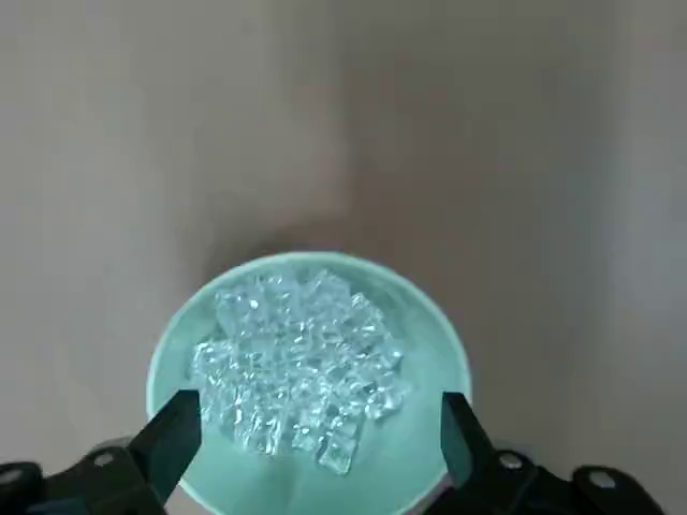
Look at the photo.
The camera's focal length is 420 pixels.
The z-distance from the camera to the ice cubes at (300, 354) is 0.21 m.
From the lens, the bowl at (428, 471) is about 0.18 m away.
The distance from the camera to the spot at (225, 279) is 0.18 m.
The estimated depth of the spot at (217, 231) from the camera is 0.21 m.
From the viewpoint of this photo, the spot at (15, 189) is 0.20 m away.
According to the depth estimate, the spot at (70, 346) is 0.22 m from the camera.
